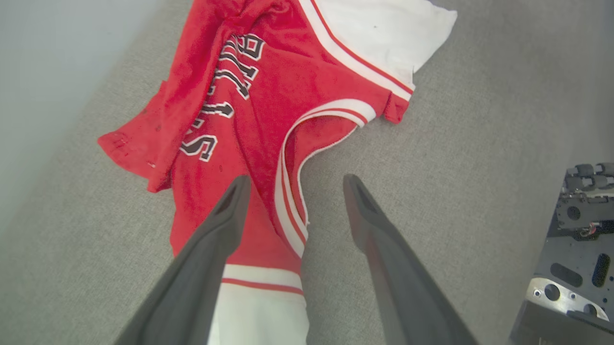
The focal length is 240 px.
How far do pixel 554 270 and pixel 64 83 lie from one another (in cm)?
87.5

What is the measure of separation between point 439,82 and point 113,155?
0.329m

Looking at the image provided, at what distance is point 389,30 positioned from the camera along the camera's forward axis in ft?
0.781

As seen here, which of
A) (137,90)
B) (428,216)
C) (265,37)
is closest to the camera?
(428,216)

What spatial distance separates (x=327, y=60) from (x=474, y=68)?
0.154 m

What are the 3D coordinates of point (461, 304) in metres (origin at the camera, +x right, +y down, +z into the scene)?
(0.134, 0.119, 0.194)

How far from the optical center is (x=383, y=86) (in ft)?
0.703

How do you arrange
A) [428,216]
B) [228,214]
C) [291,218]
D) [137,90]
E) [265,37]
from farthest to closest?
[137,90] → [265,37] → [428,216] → [291,218] → [228,214]

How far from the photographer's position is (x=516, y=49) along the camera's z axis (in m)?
0.240

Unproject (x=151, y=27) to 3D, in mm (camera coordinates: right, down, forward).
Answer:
(-198, -179, 294)

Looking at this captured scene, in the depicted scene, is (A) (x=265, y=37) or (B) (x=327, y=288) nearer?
(B) (x=327, y=288)

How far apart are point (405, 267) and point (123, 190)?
26.5cm

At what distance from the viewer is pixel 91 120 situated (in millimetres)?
265

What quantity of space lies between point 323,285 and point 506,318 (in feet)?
0.551

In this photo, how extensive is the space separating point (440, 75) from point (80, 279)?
40.2 cm

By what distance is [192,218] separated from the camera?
18.4 cm

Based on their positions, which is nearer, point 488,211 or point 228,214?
point 228,214

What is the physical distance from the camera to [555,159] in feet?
0.718

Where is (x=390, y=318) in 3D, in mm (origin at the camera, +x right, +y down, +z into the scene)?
(22, 40, 61)

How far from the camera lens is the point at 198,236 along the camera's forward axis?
0.235 ft

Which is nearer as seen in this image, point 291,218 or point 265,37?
point 291,218

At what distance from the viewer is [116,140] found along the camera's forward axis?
8.96 inches

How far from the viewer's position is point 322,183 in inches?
8.29
